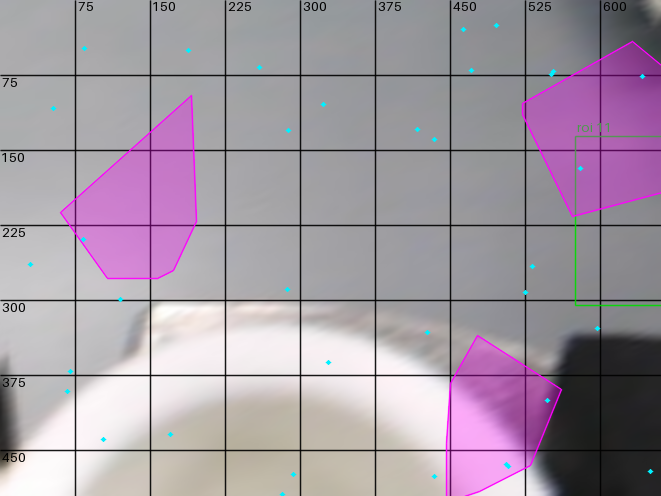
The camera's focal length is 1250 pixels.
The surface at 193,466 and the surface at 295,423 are 0.01 meters apart.
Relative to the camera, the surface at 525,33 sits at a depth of 1.32 meters.
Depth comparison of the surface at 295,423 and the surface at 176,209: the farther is the surface at 176,209.
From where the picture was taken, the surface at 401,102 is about 1.29 meters away.
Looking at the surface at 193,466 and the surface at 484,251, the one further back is the surface at 484,251.
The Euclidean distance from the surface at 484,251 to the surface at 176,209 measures 0.33 meters.
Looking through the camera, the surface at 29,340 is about 1.28 meters away.
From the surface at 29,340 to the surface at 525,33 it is 0.61 meters.
